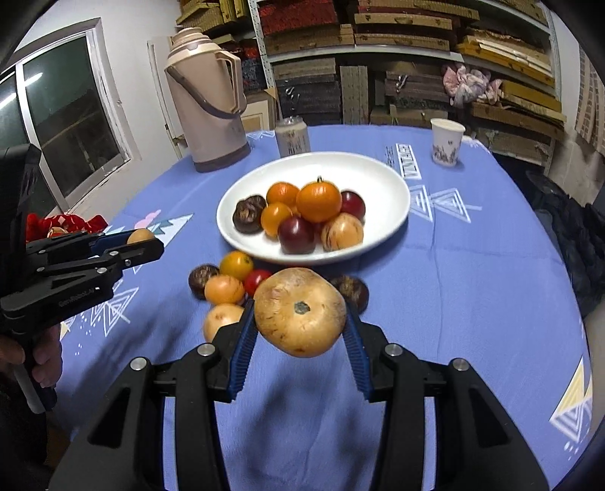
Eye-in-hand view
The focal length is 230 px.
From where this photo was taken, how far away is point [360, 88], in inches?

42.7 in

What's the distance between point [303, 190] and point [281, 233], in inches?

2.0 in

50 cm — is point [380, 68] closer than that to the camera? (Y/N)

N

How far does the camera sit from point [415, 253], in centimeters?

23.6 cm

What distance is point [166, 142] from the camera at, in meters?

1.295 m

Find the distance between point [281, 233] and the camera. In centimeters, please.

24.0 cm

